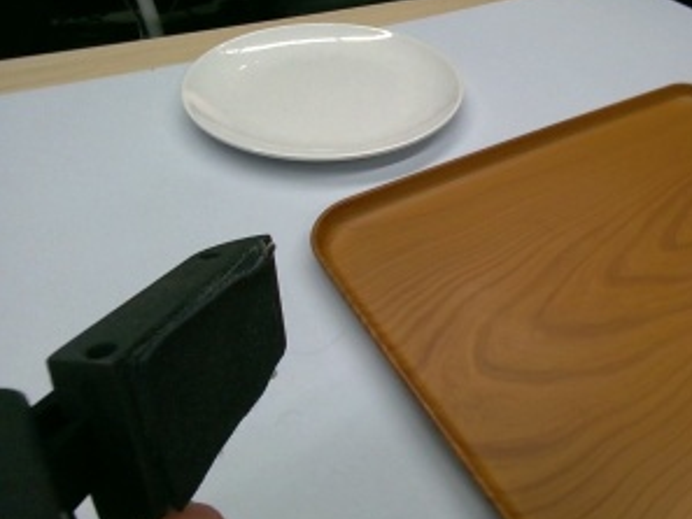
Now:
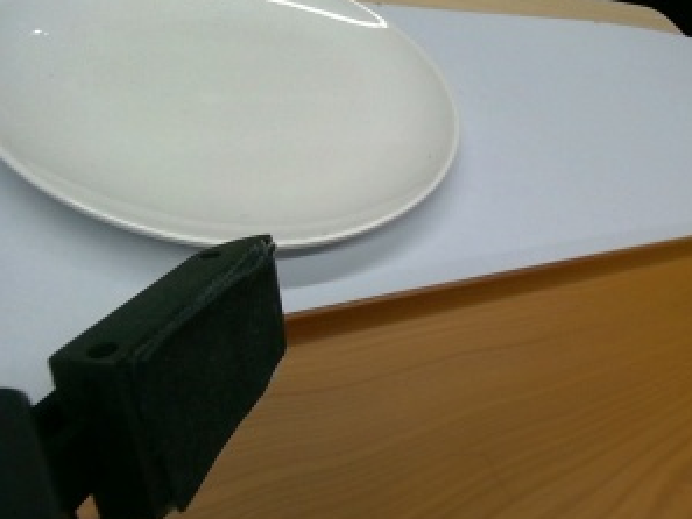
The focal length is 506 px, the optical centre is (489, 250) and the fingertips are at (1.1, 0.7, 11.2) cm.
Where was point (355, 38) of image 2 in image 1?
[377, 47]
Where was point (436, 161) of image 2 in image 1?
[452, 100]
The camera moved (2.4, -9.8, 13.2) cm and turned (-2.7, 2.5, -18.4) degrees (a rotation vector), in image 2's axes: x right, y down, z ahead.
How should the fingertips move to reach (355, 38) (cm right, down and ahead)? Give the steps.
Same point in image 1: (377, 47)
Lens distortion: small
Corrected for the turn = (377, 47) rotated by (2.7, -2.5, 18.4) degrees = (427, -12)
Disparity in x = 427 - 355 = 72 px
Pixels from centre = 427 - 489 = -62 px
Depth = (focal length * move right - pixels from centre * move ahead) / disparity = (506 * 2.4 - (-62) * 13.2) / 72 = (1214.4 - (-818.4)) / 72 = 2032.8 / 72 = 28.2 cm
Right of the camera = (x - centre x) * depth / focal length = (355 - 489) * 28.2 / 506 = -7.5 cm
Down from the camera = (y - centre y) * depth / focal length = (38 - 250) * 28.2 / 506 = -11.8 cm
Offset = (right, down, depth) - fingertips = (-7.5, -11.8, 28.2) - (1.1, 0.7, 11.2) = (-8.6, -12.5, 17.0) cm
Would closing now pinch that exact spot? no
